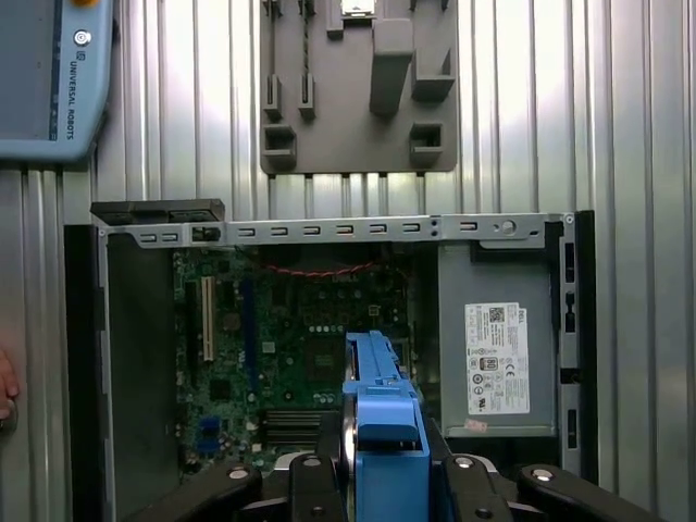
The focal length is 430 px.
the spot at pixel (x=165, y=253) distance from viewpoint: 436mm.
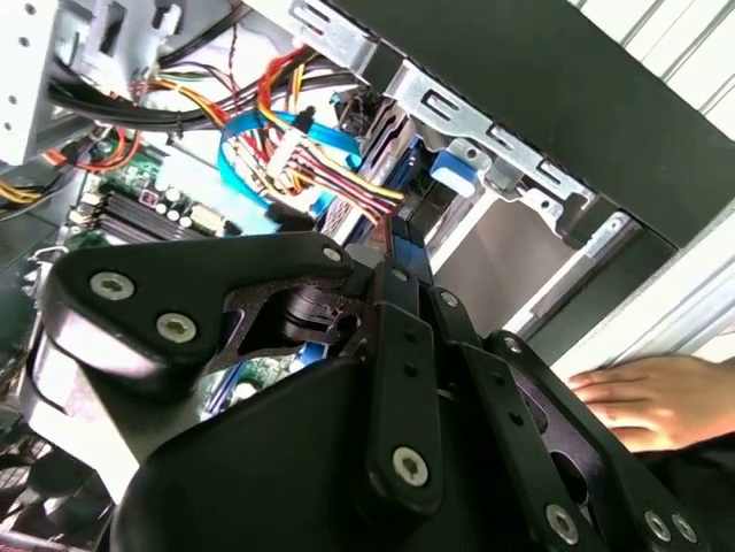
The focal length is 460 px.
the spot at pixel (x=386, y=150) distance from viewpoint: 195mm.
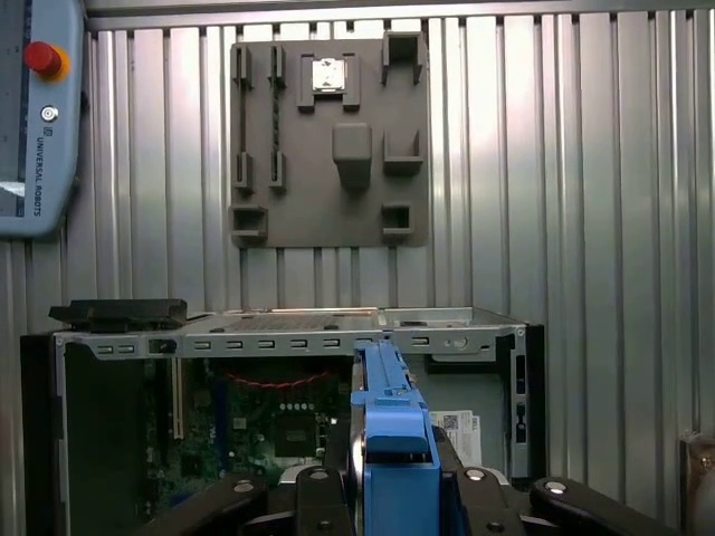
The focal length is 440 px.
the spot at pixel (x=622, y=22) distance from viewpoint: 464mm.
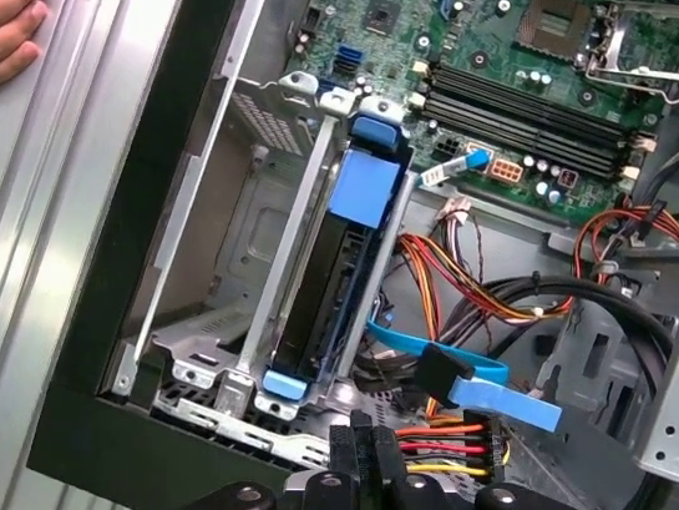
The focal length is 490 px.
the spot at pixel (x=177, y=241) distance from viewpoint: 186mm.
